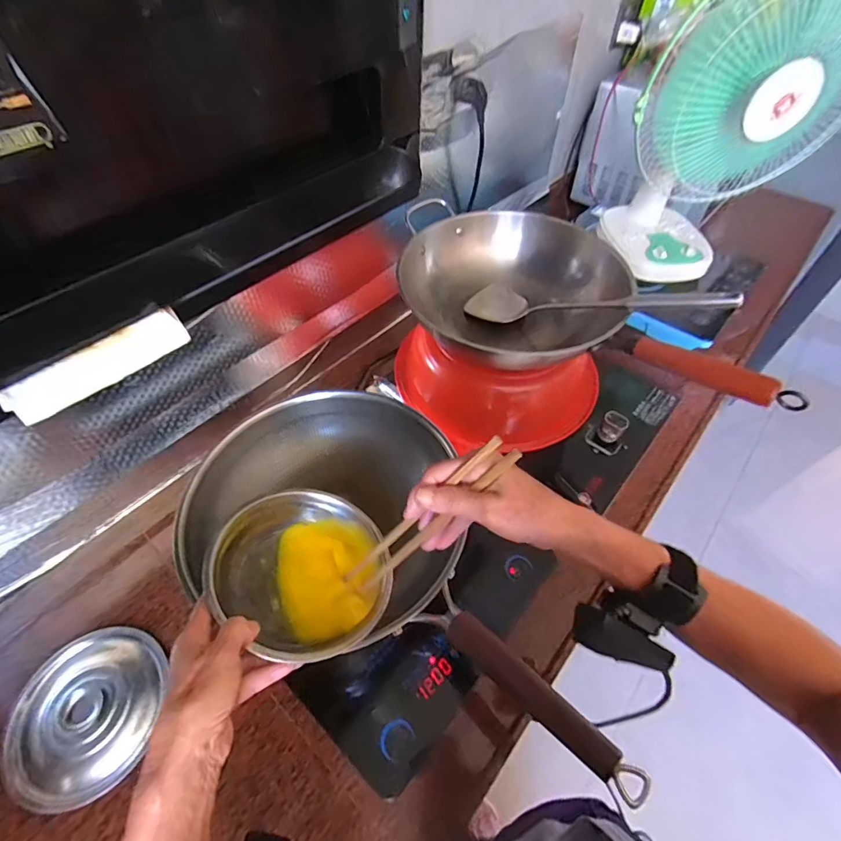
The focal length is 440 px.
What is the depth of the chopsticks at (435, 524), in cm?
35.2
